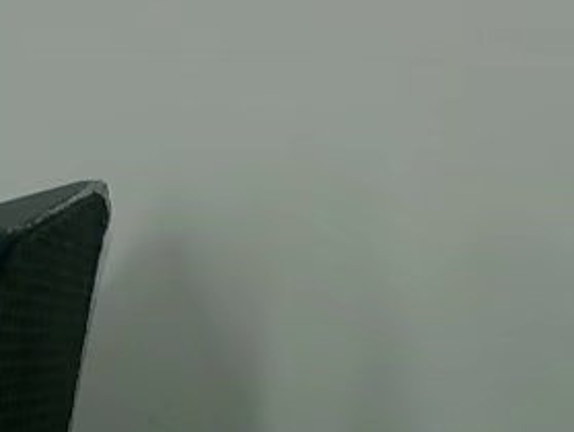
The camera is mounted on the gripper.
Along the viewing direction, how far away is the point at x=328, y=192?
12.6 centimetres
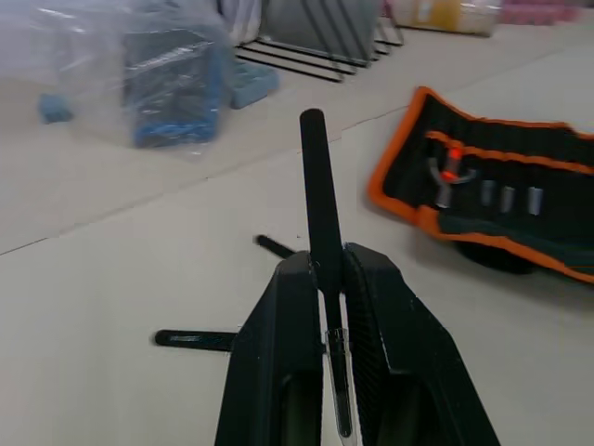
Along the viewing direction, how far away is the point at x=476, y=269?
21.9 centimetres
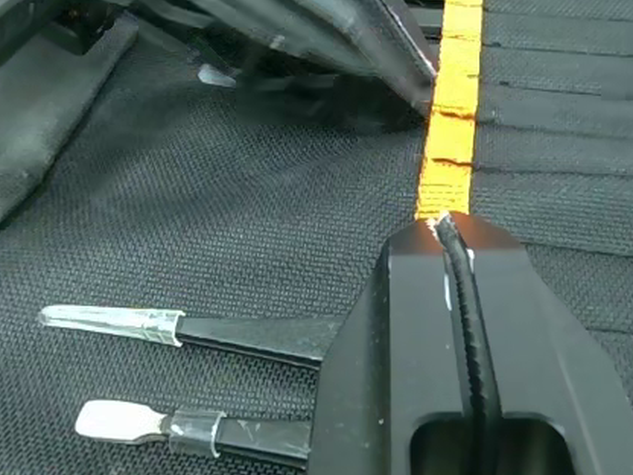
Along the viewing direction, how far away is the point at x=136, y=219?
12.4 centimetres
